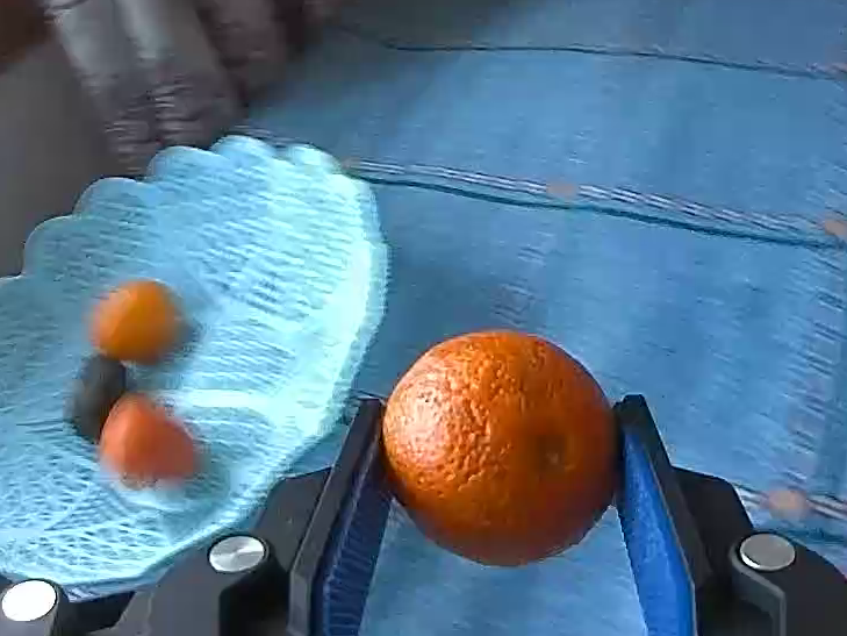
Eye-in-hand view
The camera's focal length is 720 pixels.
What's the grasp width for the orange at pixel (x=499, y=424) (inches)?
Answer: About 1.4 in, judging by the image.
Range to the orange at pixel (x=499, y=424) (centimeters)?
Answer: I'd say 10.2 cm.
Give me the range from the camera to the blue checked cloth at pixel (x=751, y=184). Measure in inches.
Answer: 12.4 in or so.
